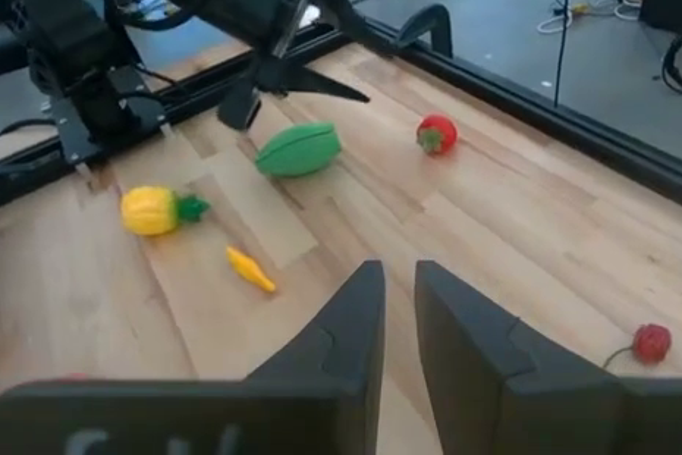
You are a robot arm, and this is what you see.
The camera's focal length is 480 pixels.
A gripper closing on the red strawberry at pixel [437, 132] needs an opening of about 38 mm.
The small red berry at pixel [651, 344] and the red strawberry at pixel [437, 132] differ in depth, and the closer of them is the small red berry.
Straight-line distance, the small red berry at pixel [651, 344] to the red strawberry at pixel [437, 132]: 253 mm.
